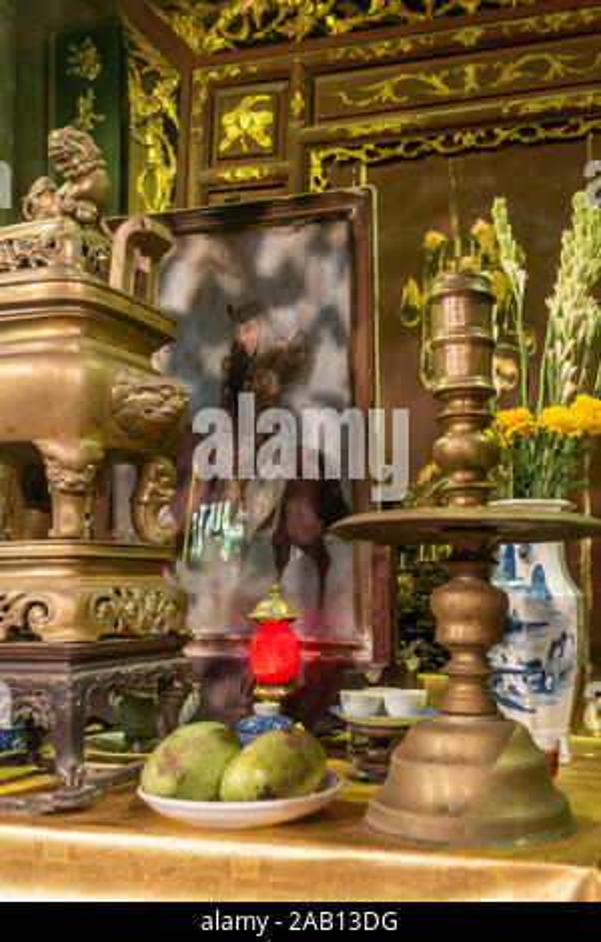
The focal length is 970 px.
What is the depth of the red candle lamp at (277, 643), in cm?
151.7
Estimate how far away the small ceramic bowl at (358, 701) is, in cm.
127.4
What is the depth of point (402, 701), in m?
1.274
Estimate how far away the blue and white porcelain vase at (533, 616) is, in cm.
134.4
